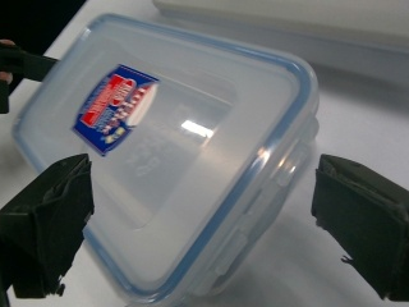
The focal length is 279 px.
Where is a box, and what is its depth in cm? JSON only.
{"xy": [170, 147], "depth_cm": 13.1}
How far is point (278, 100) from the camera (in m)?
0.117
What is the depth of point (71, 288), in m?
0.211
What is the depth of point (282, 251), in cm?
15.1
